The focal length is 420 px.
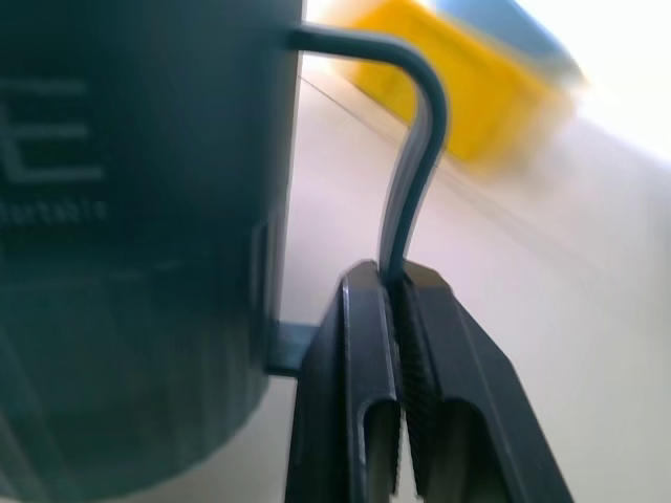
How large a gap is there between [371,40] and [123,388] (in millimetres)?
69

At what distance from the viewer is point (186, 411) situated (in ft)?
0.261

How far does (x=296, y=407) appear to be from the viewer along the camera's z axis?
6.1 cm

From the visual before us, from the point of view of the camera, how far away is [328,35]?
64mm

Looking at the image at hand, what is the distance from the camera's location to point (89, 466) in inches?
3.00

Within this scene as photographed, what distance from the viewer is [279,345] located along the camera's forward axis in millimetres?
93

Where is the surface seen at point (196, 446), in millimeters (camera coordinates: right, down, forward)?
(-29, 43, 89)

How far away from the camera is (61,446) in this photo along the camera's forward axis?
0.235 feet

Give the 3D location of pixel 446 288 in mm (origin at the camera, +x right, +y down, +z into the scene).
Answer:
(21, 7, 74)

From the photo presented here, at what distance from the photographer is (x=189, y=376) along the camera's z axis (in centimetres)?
7.4

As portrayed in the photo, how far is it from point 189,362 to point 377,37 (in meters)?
0.062

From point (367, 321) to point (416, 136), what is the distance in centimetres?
3.4

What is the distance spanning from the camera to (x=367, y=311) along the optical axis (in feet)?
0.226

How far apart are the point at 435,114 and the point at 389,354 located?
4.0 cm

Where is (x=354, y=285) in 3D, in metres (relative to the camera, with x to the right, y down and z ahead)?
(0.004, 0.006, 0.074)

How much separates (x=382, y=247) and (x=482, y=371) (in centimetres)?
3.1

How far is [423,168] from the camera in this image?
0.074 metres
